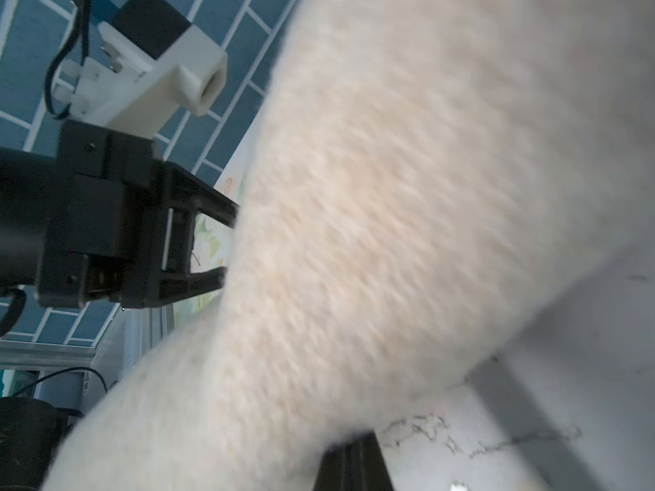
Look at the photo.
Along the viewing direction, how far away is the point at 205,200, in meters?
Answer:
Approximately 0.146 meters.
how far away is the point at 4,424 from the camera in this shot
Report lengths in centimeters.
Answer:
It's about 25.8 centimeters away.
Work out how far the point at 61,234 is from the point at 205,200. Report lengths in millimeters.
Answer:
Estimated: 53 millimeters.
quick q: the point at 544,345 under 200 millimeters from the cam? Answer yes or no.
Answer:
yes
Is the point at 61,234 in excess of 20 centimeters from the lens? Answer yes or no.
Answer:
no
